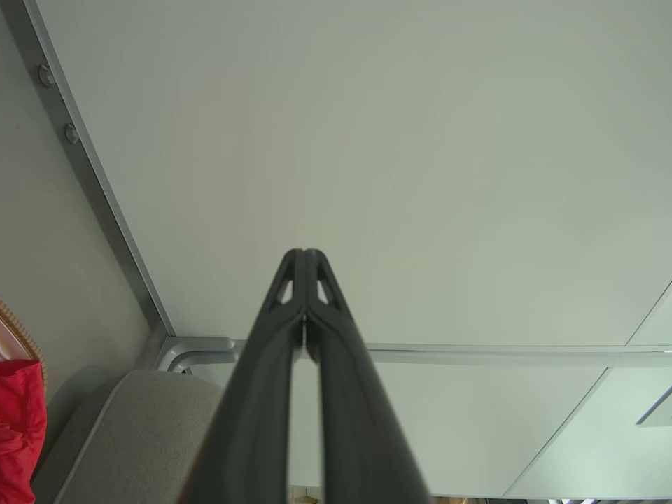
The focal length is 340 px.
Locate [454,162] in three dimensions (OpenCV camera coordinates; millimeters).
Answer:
(194, -148, 579)

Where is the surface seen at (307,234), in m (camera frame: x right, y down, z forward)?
(-0.054, -0.035, 0.685)

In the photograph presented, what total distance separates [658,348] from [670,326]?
0.084 meters

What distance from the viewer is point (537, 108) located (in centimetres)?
52.1

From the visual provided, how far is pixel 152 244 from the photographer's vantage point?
0.699 metres

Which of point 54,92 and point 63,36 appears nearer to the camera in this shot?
point 63,36

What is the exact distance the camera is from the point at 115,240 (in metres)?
0.745

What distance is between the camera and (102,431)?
1.710 ft

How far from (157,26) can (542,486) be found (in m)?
1.951

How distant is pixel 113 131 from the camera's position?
54.4 centimetres

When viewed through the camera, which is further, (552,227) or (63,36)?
(552,227)

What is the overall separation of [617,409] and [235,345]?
1114 mm

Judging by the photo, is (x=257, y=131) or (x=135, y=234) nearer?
(x=257, y=131)

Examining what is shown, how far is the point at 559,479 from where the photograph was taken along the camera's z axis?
55.63 inches

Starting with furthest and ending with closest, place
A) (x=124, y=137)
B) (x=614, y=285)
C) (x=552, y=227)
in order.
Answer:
(x=614, y=285)
(x=552, y=227)
(x=124, y=137)

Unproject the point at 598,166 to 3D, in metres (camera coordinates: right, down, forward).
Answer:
(0.416, -0.136, 0.577)

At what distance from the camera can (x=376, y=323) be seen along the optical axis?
856 millimetres

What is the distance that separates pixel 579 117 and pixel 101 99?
2.436ft

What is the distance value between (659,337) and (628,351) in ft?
0.226

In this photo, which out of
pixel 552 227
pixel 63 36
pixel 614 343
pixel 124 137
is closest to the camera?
pixel 63 36

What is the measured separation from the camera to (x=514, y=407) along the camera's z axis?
1.069 meters

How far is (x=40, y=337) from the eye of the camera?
532mm

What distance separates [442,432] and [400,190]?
3.064ft
